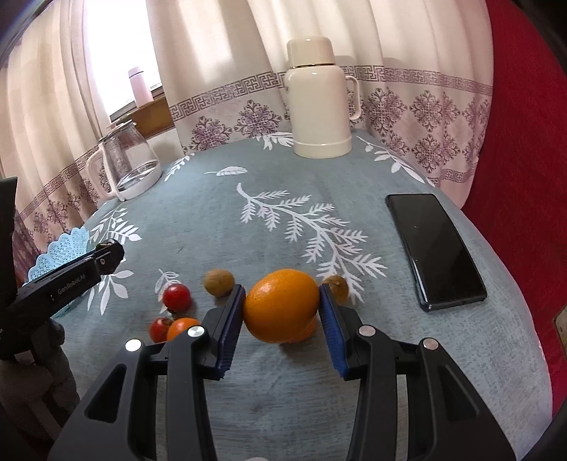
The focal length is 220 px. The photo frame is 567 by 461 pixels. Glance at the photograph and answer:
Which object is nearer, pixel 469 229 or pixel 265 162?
pixel 469 229

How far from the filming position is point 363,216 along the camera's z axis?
0.250m

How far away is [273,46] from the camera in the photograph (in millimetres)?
441

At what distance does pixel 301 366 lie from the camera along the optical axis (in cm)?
13.8

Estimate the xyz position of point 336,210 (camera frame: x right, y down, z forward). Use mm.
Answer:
(68, -29, 265)

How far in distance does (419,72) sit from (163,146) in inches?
35.49

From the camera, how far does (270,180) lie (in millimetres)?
351

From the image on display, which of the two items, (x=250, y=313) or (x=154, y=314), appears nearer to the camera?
(x=250, y=313)

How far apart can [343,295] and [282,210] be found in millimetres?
151

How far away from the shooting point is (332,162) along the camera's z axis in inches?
14.55

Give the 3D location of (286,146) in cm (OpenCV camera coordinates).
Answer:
(1.1, -20.4, 48.1)

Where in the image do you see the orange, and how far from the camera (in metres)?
[281,305], 0.100 metres

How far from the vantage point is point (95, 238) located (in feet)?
1.133

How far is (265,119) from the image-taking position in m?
0.574

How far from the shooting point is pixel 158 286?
8.70 inches

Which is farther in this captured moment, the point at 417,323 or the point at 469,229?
the point at 469,229

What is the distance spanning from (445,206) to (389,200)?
8.3cm

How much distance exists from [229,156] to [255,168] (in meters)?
0.129
